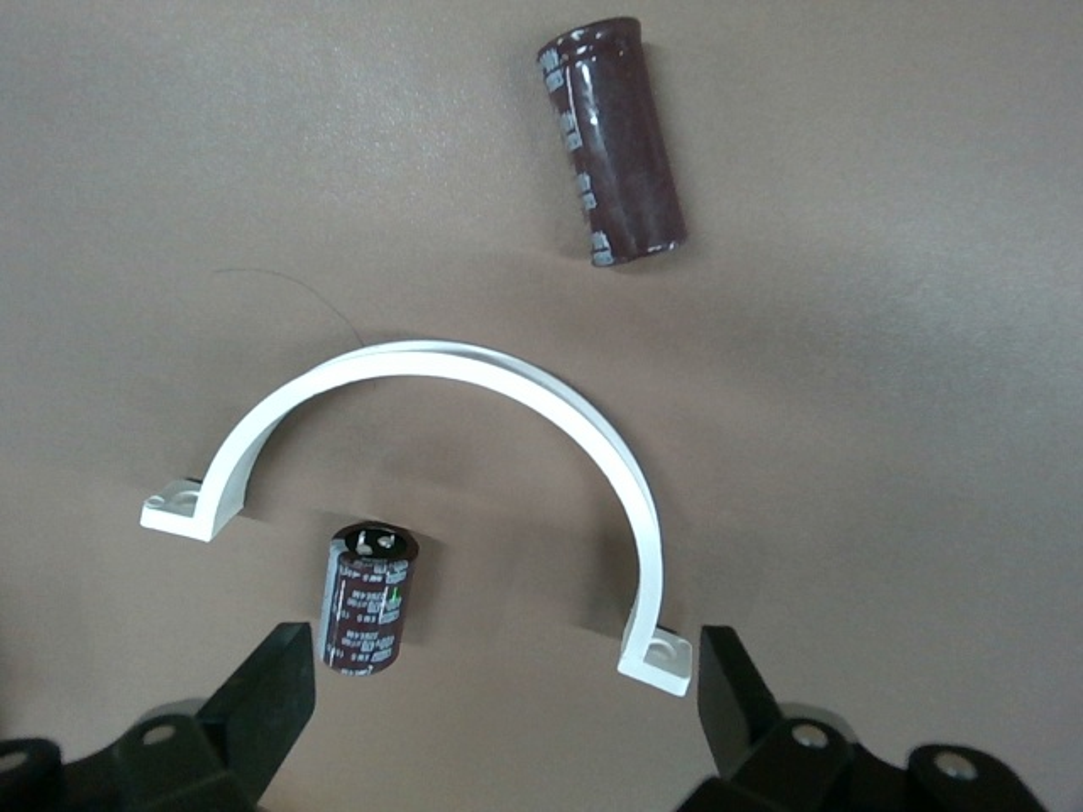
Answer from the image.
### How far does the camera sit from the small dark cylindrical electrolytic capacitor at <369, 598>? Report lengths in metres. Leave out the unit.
0.221

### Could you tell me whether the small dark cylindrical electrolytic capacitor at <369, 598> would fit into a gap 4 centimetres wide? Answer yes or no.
Yes

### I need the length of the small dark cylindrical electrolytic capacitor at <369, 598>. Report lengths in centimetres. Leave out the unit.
5.2

